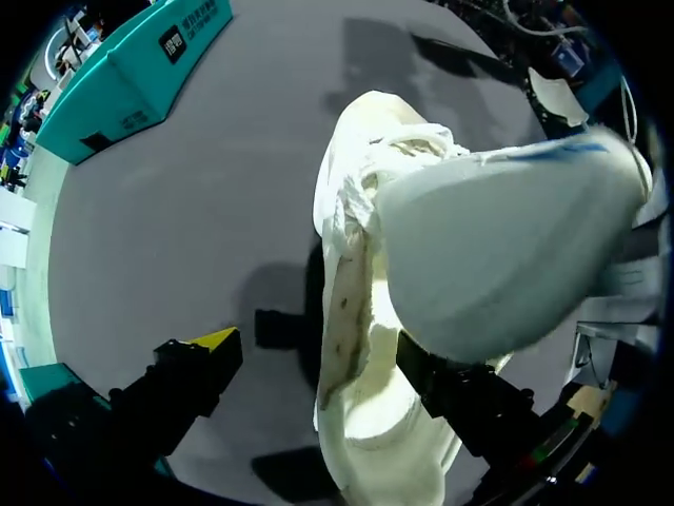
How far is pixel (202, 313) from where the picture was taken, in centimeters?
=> I'd estimate 16.4 centimeters.
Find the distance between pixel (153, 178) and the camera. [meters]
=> Around 0.181 meters.
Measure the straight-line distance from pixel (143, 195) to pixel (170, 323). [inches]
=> Estimated: 5.7 inches.
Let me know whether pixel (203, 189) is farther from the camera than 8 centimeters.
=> yes
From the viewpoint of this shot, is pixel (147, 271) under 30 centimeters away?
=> yes
